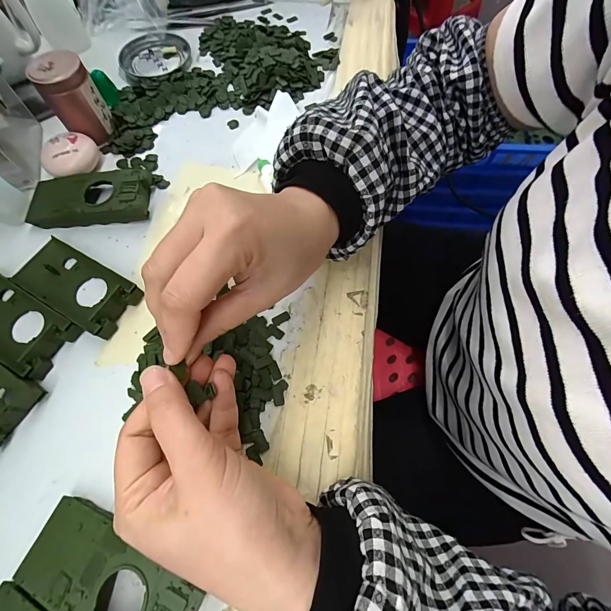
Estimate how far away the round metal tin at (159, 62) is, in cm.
38.3
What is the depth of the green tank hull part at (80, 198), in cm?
29.1
